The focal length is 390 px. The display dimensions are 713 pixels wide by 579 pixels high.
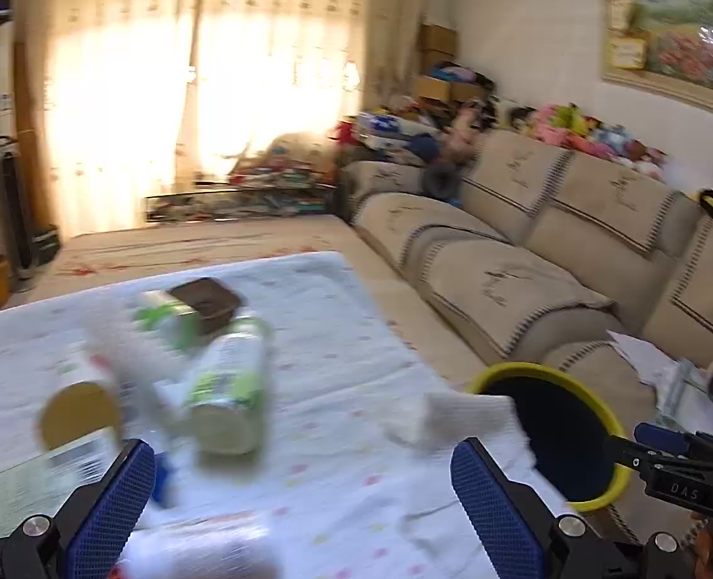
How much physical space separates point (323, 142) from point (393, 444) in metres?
2.792

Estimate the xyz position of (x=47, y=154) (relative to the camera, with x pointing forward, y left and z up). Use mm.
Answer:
(1975, 2081, 1055)

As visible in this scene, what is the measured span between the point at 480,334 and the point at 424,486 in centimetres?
108.2

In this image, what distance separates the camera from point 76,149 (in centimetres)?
207.4

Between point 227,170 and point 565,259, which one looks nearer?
point 565,259

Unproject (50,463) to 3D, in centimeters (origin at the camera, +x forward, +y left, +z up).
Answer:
(17.1, 19.3, -10.6)

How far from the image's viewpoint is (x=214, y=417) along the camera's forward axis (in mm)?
237

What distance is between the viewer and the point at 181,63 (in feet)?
7.076

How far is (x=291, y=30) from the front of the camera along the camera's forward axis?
2.313 metres

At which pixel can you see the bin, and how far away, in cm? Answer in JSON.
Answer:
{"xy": [555, 430], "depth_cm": 47.8}

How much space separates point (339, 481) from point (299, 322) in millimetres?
208

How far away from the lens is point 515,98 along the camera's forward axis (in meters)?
2.138

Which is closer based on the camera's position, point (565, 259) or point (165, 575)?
point (165, 575)

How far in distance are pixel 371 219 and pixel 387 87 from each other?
1.400 meters

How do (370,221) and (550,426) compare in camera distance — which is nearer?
(550,426)

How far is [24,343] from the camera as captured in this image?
313mm

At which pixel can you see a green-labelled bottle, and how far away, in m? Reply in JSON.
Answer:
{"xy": [230, 389], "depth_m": 0.245}

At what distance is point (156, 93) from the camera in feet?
7.155

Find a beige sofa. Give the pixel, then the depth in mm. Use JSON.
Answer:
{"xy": [555, 254], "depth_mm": 1585}

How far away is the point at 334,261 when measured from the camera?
542 millimetres

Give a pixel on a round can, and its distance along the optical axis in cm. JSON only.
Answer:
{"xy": [81, 411], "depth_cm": 20.8}

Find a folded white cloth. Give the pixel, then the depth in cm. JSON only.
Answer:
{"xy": [461, 418], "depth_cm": 30.8}

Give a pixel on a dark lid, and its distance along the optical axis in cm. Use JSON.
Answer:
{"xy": [206, 298], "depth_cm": 39.5}
